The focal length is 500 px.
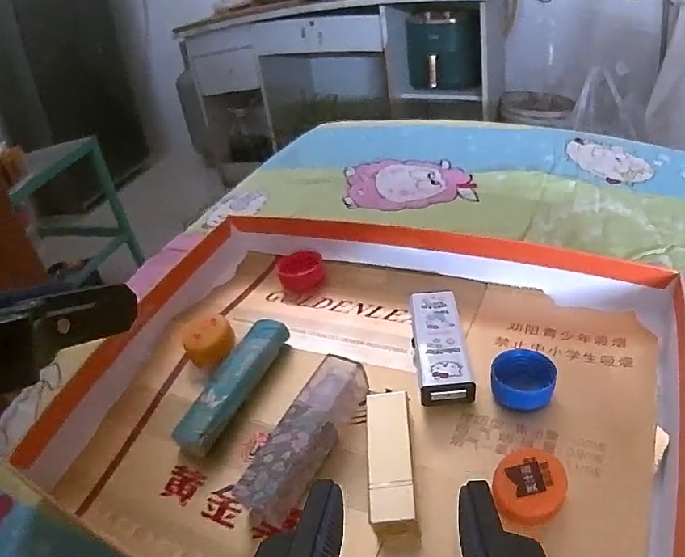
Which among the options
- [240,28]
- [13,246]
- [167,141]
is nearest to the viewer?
[13,246]

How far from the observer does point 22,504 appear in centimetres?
21.9

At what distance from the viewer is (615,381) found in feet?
0.690

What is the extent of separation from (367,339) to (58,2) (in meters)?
2.691

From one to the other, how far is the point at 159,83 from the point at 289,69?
3.654ft

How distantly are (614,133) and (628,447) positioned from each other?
115.2cm

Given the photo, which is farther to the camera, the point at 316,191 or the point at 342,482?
the point at 316,191

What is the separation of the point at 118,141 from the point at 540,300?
2.799m

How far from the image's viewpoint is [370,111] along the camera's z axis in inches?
74.21

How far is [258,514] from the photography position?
18.7 centimetres

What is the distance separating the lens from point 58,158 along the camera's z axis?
1.352 metres

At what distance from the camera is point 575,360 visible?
0.228 meters

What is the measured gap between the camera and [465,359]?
22.3 cm

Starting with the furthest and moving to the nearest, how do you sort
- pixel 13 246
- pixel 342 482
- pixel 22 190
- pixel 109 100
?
1. pixel 109 100
2. pixel 22 190
3. pixel 13 246
4. pixel 342 482

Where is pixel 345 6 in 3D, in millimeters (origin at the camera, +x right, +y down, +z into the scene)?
(-17, -907, 1480)

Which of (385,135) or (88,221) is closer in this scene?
(385,135)

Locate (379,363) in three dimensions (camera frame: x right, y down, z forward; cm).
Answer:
(1.8, 4.3, 25.0)

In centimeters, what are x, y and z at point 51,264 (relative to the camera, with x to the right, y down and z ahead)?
(-125.1, -11.0, 188.8)

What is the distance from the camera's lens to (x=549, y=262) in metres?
0.265

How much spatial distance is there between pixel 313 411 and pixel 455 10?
1648 mm

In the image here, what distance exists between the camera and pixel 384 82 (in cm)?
186.2

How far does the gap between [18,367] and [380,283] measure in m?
0.229

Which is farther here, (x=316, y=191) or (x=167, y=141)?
(x=167, y=141)
